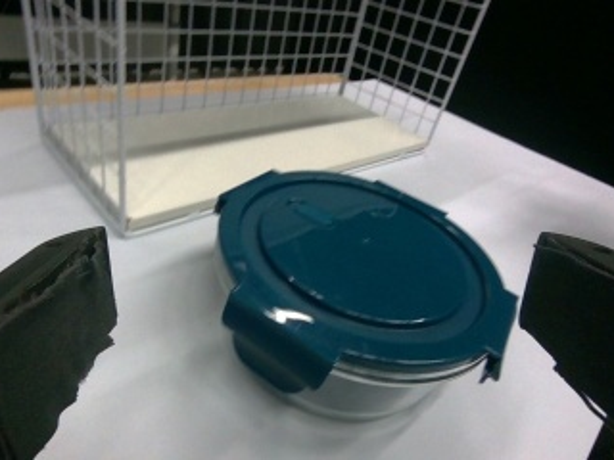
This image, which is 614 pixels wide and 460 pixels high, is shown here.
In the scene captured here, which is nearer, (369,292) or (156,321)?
(369,292)

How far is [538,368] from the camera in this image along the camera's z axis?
0.887 feet

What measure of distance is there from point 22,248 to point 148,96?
0.849 feet

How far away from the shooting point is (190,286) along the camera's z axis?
255 mm

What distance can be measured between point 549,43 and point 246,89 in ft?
1.688

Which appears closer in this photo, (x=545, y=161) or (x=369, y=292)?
(x=369, y=292)

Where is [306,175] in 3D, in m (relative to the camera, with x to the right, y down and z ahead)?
(-0.001, -0.034, 0.259)

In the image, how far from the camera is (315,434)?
0.648 feet

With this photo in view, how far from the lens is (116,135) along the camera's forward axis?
0.357 metres

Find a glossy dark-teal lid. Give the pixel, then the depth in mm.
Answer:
[361, 259], 204 mm

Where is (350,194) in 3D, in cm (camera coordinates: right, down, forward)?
(2.6, -2.2, 25.6)

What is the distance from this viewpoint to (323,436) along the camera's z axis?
198mm

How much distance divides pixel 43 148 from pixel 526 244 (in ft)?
1.450

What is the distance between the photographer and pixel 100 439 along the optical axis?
0.170m

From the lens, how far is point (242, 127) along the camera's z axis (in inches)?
16.98

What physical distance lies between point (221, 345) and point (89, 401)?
69mm

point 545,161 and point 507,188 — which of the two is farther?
point 545,161

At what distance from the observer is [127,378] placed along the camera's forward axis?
0.643ft
